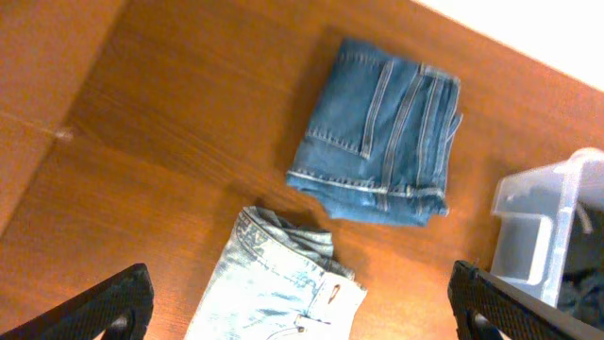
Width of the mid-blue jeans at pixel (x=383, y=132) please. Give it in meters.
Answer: approx. 0.209 meters
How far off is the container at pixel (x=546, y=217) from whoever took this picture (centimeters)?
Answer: approx. 38.9 centimeters
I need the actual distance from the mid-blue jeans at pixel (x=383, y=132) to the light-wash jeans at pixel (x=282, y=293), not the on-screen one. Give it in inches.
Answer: approx. 10.0 inches
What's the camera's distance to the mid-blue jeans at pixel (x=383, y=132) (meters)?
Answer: approx. 0.429 meters
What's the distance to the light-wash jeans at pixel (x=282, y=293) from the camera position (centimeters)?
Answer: approx. 39.0 centimeters
